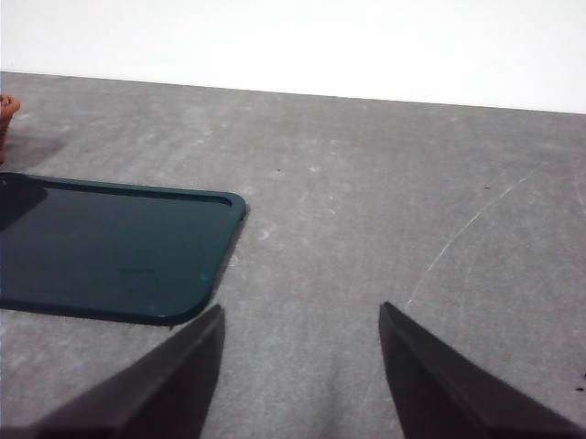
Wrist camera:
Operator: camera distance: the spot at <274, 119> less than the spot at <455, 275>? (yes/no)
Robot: No
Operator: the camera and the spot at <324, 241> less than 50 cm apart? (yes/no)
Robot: Yes
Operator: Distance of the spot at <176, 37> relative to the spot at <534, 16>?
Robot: 55.3 cm
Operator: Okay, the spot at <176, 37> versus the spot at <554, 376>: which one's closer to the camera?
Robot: The spot at <554, 376>
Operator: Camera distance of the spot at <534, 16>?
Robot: 60.4 cm
